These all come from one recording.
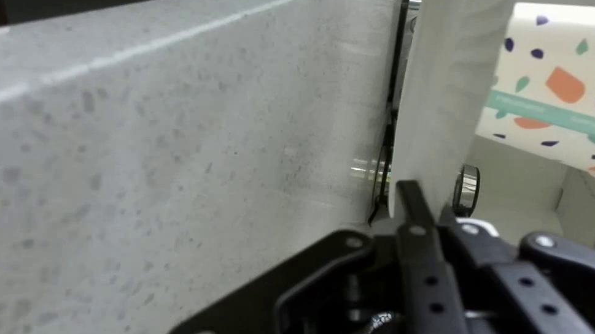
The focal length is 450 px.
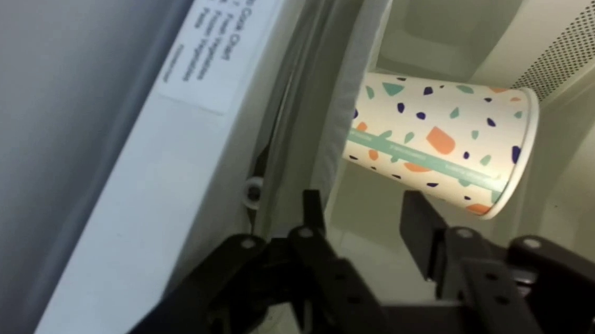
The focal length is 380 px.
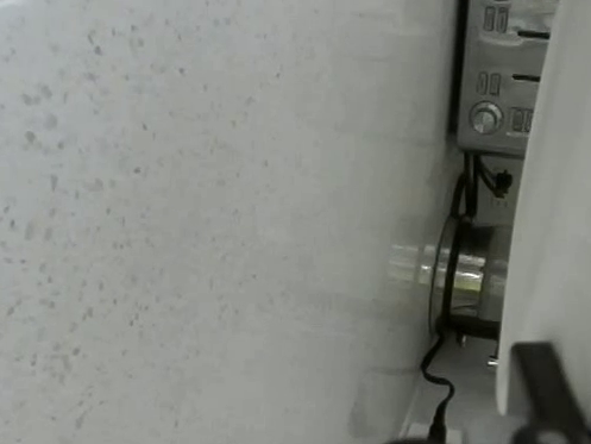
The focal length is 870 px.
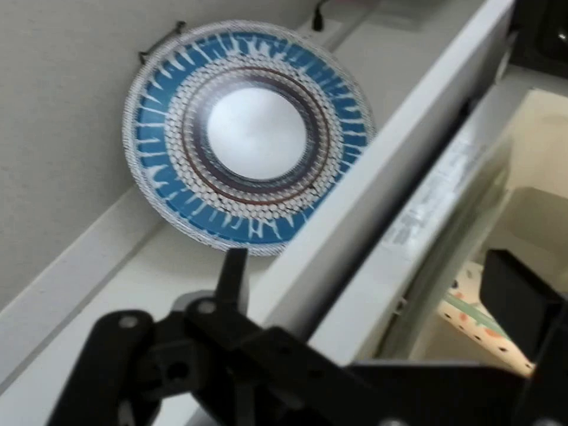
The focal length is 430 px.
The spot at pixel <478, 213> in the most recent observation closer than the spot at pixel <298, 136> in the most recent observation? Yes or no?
Yes
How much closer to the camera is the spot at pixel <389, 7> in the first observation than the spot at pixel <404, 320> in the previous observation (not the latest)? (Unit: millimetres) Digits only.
254
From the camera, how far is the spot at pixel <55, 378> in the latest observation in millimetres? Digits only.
659
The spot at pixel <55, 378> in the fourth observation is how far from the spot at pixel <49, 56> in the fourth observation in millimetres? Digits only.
473
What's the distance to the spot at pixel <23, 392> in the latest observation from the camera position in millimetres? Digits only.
653
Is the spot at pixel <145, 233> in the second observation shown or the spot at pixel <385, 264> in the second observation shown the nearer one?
spot at pixel <145, 233> in the second observation shown
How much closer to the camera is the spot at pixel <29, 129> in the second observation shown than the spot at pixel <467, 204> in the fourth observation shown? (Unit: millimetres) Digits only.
253
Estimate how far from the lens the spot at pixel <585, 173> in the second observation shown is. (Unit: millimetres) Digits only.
304
